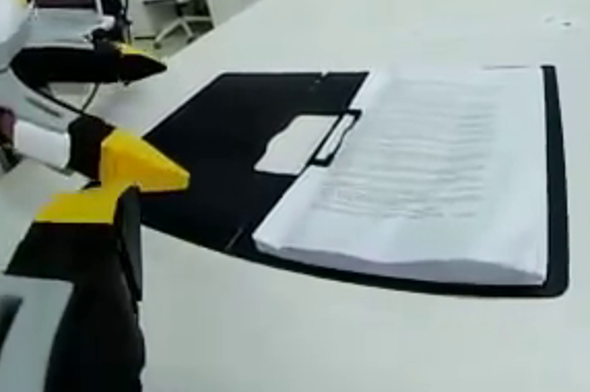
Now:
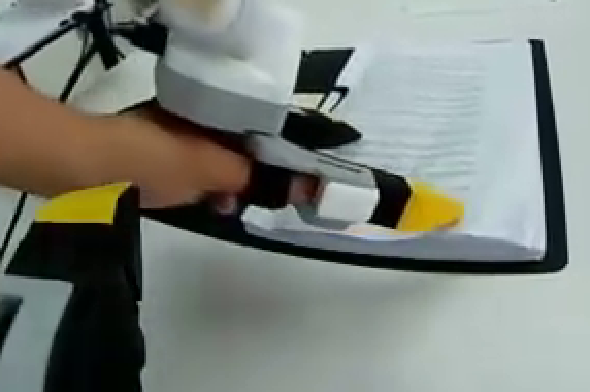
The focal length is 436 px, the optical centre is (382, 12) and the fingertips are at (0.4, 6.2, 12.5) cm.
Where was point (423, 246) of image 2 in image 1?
[429, 269]
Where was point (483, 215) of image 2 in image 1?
[488, 240]
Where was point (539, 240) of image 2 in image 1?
[541, 266]
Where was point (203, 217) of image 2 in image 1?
[213, 233]
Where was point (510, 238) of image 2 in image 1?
[513, 263]
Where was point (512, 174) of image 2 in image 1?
[518, 200]
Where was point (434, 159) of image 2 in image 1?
[442, 184]
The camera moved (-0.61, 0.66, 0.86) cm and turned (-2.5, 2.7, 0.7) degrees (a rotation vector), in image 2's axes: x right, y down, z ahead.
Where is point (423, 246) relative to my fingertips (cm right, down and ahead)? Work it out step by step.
In image 1: (429, 269)
Lens distortion: too large to triangulate
Depth by eye ≈ 24.5 cm
Right of the camera ≈ 2.6 cm
Down from the camera ≈ 14.7 cm
From the fingertips = (right, down, depth) − fingertips = (2.6, 14.7, 24.5) − (0.4, 6.2, 12.5) = (2.2, 8.5, 12.0) cm
Between the fingers? no
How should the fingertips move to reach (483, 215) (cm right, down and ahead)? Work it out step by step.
In image 1: (488, 240)
Lens distortion: too large to triangulate
Depth by eye ≈ 25.4 cm
Right of the camera ≈ 6.5 cm
Down from the camera ≈ 13.1 cm
From the fingertips = (right, down, depth) − fingertips = (6.5, 13.1, 25.4) − (0.4, 6.2, 12.5) = (6.1, 6.9, 12.9) cm
Between the fingers? no
